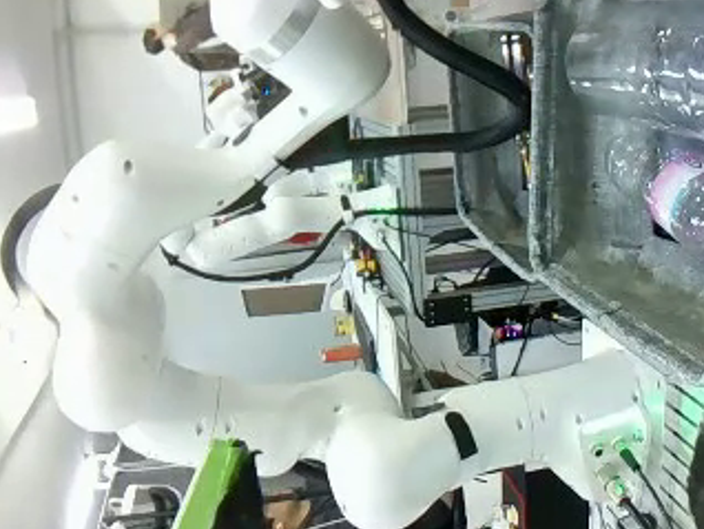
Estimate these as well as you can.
Query: What is the depth separation between point (536, 313) and point (71, 105), the farther of the two?
Result: By about 2.91 m.
Query: please estimate depth for point (43, 501)
Result: That's 3.70 m.
Query: please estimate depth for point (120, 43)
Result: 5.38 m, roughly.
Query: How far away from the viewer does point (335, 16) sit?
Result: I'd estimate 0.65 m.
Query: From the camera's point of view, how much farther is point (189, 38) than point (439, 293)?
Result: Point (189, 38) is farther by 2.58 m.
Query: Measure how far point (439, 293) and point (71, 105) are from each other.
Result: Roughly 3.83 m.
Query: Determine the distance from point (189, 38) to point (335, 16).
Result: Estimated: 4.60 m.
